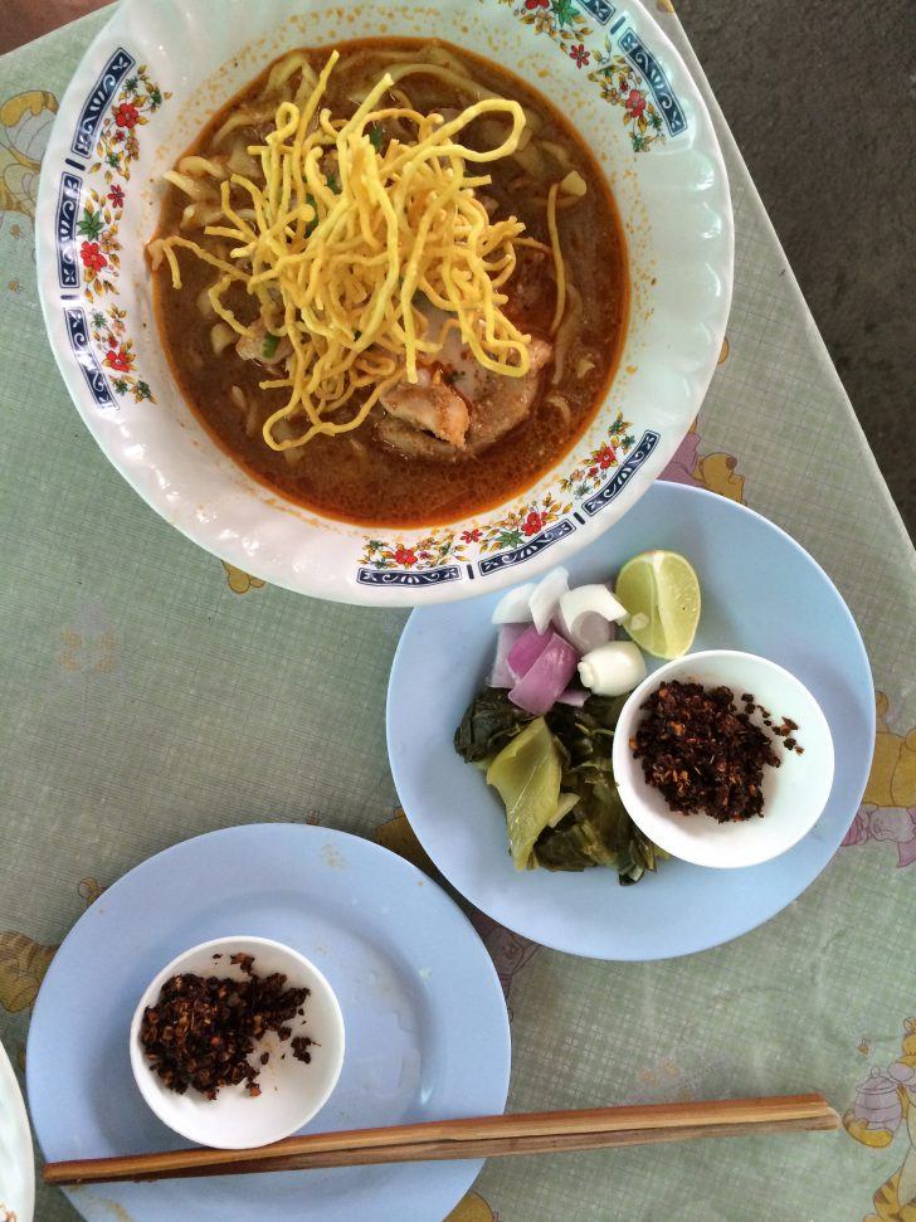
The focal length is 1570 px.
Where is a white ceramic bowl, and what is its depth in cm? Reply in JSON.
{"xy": [780, 783], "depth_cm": 47.4}
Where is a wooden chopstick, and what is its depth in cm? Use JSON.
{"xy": [466, 1139], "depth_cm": 48.1}
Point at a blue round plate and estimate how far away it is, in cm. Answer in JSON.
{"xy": [731, 618], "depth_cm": 47.4}
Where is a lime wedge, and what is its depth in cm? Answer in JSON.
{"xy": [659, 602], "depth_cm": 46.3}
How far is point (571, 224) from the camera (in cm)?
41.9
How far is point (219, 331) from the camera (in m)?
0.42
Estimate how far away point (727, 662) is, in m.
0.47
